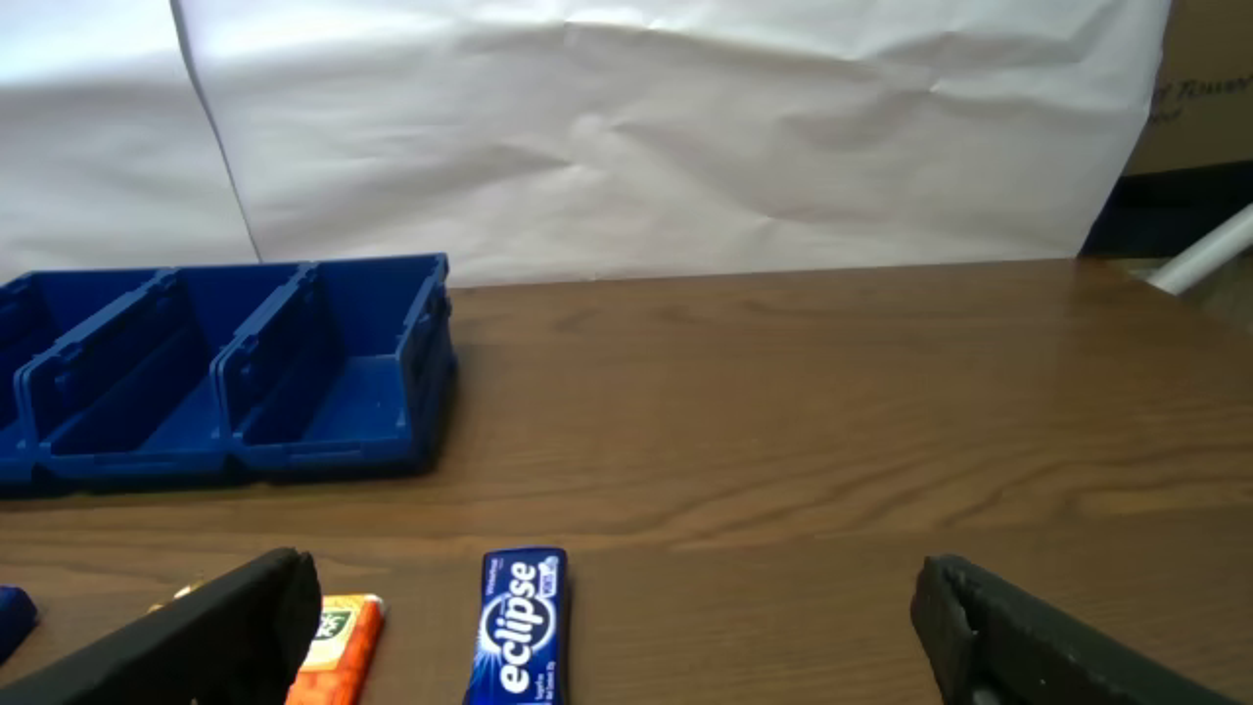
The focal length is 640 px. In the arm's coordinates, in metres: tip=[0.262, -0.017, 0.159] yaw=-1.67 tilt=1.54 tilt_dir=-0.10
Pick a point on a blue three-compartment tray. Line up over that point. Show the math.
Blue three-compartment tray: pixel (263, 369)
Where the gripper would land: below the image
Error right in the image ≈ -0.217 m
Error up in the image ≈ 0.245 m
Image right, in the arm's axes = (cos(yaw), sin(yaw)) = (cos(-1.67), sin(-1.67)) = (-0.099, -0.995)
Image up, in the arm's axes = (-sin(yaw), cos(yaw)) = (0.995, -0.099)
Move = error right * image right + error up * image up = -0.217 * (-0.099, -0.995) + 0.245 * (0.995, -0.099) = (0.265, 0.192) m
Target = tip + move = (0.262, -0.017) + (0.265, 0.192) = (0.527, 0.175) m
Length of the move = sqrt(0.265^2 + 0.192^2) = 0.327 m
Lined up before the move (within 0.02 m)? 0.327 >= 0.02, so no
